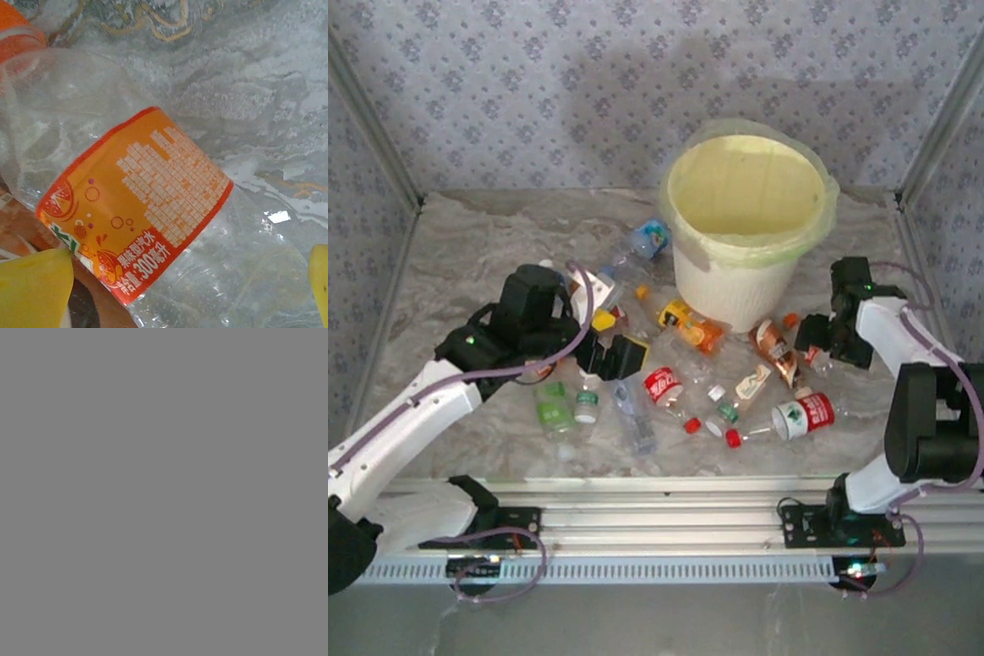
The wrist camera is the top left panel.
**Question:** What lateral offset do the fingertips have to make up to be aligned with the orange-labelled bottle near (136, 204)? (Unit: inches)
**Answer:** left: 0.6 in

